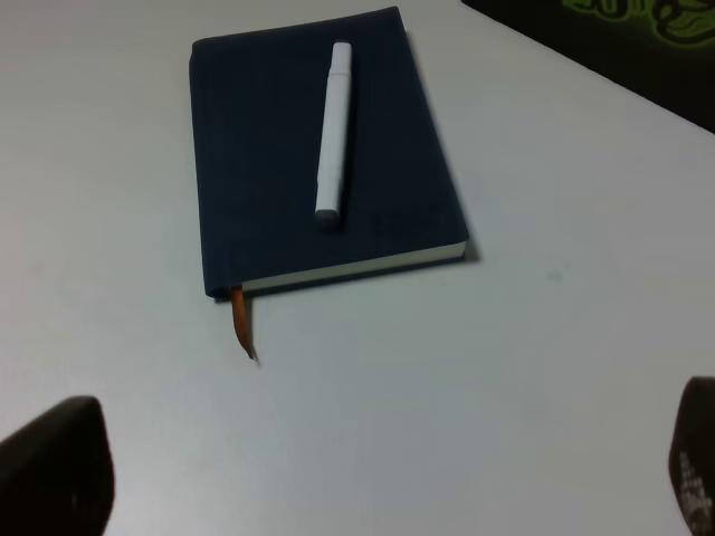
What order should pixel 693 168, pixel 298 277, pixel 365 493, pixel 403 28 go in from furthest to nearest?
1. pixel 403 28
2. pixel 693 168
3. pixel 298 277
4. pixel 365 493

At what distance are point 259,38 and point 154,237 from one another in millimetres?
175

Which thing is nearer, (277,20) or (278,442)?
(278,442)

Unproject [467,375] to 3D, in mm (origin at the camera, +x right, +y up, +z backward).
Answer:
(60, -60, -368)

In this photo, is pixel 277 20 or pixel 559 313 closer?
pixel 559 313

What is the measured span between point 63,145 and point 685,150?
41.5cm

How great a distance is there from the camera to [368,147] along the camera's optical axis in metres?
0.44

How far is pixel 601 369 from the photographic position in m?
0.37

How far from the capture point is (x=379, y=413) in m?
0.36

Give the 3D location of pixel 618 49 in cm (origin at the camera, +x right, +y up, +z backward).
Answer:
(18.6, 15.3, -48.8)

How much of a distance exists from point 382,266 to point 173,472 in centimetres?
15.8

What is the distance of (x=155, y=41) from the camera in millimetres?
523

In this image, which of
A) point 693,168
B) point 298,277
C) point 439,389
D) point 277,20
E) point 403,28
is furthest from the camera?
point 277,20

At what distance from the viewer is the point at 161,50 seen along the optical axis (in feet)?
1.70

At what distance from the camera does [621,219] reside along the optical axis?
0.42m

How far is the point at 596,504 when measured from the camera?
1.088 feet

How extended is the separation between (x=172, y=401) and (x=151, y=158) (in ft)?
0.58

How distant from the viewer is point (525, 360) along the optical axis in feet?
1.22

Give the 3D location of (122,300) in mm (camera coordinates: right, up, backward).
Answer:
(-138, -22, -403)

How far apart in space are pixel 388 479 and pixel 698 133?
1.005ft

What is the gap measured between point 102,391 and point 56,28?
316 millimetres

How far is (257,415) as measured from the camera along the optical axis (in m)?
0.36

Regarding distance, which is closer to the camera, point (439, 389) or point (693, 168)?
point (439, 389)
